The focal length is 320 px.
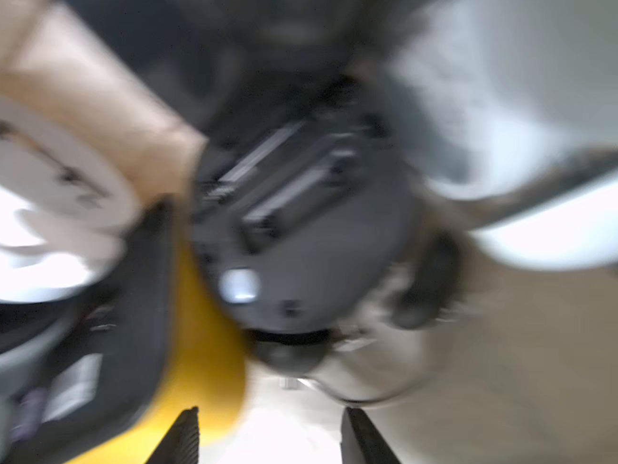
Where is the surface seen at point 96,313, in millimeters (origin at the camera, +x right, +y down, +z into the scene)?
(-96, 34, 132)

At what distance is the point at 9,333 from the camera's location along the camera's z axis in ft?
0.357

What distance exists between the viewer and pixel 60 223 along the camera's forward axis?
10.9 cm

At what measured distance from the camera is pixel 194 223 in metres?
0.126

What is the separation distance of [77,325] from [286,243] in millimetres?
108

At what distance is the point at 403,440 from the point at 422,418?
0.012 metres

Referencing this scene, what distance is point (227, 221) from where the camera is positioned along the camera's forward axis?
12.1 cm

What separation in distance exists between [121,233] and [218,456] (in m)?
0.121

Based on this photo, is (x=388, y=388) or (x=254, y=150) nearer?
(x=254, y=150)

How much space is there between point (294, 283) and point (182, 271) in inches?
1.89

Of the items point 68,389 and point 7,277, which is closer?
point 7,277

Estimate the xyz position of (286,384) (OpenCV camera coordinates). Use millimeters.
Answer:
(-12, 70, 155)

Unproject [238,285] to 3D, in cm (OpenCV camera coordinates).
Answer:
(-2.8, 1.9, 11.8)

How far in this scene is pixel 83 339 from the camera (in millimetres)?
130

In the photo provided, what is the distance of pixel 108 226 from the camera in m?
0.132

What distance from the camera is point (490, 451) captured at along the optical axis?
0.120 meters

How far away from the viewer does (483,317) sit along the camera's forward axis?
12.7cm

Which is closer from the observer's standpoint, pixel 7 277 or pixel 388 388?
pixel 7 277

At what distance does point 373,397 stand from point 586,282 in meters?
0.085

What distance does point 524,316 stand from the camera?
4.84 inches
